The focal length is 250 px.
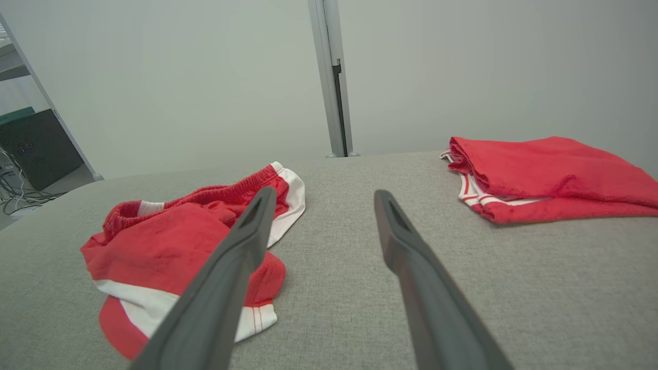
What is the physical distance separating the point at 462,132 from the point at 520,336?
60.2cm

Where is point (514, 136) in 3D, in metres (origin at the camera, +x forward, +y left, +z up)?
(0.644, -0.491, 0.119)

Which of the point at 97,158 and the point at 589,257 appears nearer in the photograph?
the point at 589,257

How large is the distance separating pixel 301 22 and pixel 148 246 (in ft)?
1.971

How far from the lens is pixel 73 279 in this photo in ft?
0.888

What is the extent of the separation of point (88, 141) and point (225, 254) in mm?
1226

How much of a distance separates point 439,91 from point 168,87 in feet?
2.527

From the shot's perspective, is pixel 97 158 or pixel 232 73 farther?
pixel 97 158

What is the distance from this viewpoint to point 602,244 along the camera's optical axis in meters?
0.210

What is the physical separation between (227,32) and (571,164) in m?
0.742

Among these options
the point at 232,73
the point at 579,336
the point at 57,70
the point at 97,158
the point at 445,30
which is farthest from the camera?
the point at 97,158

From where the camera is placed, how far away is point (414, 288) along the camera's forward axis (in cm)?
7.0

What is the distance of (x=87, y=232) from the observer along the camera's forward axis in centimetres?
35.2

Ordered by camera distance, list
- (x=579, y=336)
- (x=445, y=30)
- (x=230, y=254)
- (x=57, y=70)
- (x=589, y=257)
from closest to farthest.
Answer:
(x=230, y=254), (x=579, y=336), (x=589, y=257), (x=445, y=30), (x=57, y=70)

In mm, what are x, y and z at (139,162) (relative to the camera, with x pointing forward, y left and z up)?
(922, 701, 75)

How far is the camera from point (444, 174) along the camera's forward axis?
0.345 metres

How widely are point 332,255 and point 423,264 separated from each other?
17.6 centimetres

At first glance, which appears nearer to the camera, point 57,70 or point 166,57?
point 166,57

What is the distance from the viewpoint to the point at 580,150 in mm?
313

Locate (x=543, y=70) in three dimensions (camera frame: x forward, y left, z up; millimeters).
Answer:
(557, -499, 258)

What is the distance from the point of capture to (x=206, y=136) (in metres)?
0.811

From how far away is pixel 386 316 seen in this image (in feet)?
0.610

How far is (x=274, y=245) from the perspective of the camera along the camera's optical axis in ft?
0.870
